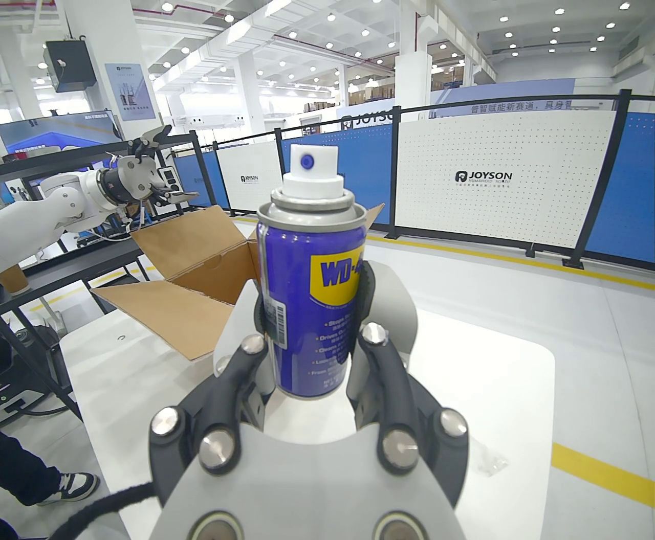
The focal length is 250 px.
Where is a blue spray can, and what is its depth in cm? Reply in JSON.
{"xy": [310, 227], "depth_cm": 8.1}
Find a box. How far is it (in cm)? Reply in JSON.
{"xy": [205, 261], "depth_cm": 55.1}
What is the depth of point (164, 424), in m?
0.07
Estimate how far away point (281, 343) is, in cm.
10.8
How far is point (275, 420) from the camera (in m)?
0.37
